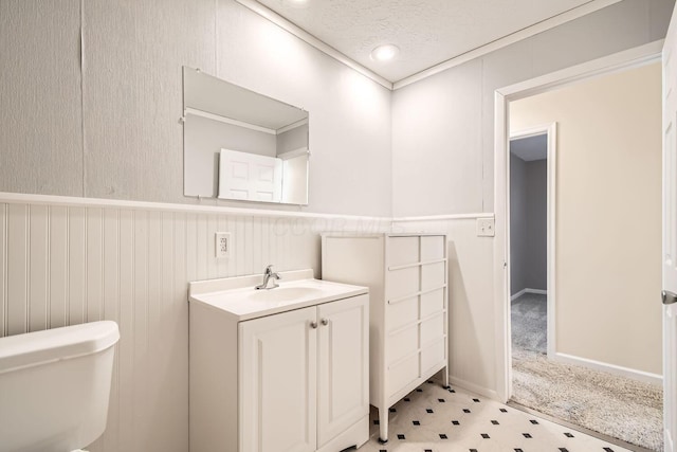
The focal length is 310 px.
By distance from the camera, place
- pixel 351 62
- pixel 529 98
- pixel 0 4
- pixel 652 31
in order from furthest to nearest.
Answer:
1. pixel 529 98
2. pixel 351 62
3. pixel 652 31
4. pixel 0 4

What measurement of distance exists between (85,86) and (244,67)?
72 centimetres

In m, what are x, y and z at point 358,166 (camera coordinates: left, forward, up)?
(-0.15, 2.28, 0.44)

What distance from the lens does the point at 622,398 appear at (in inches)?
76.1

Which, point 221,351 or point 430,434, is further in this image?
point 430,434

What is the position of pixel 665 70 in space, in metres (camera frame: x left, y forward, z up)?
(-1.46, 1.37, 0.69)

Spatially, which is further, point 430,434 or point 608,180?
point 608,180

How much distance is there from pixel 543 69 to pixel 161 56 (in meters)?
2.09

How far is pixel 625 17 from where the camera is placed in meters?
1.59

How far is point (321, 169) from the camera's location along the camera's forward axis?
2.02 meters

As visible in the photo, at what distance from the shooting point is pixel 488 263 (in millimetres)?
2027

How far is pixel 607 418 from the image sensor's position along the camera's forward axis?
173cm

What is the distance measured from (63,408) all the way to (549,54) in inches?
109

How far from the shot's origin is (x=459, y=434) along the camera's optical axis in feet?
5.31

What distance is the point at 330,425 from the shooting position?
1387 mm

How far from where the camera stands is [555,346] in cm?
252

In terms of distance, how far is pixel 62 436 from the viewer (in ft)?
3.06

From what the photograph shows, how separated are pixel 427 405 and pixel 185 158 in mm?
1964

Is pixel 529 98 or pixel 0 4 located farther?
pixel 529 98

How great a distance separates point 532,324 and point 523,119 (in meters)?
2.28

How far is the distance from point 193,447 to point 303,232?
117cm

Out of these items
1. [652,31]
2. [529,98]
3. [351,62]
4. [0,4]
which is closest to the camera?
[0,4]

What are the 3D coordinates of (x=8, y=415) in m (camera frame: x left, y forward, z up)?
(0.90, 0.84, -0.52)
